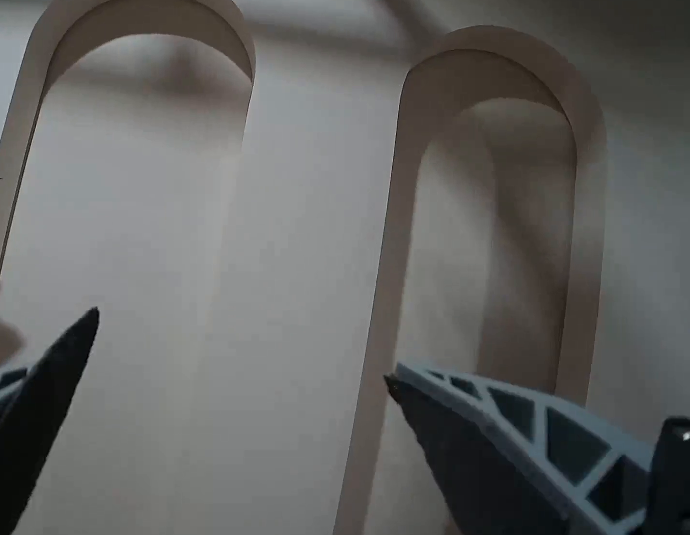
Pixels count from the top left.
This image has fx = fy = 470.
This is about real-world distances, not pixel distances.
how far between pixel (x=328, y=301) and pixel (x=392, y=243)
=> 0.39 m or so.
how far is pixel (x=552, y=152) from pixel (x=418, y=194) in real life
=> Somewhere around 0.58 m.
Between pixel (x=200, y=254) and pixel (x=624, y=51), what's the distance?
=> Roughly 1.79 m.
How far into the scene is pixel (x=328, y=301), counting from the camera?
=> Around 1.50 m.
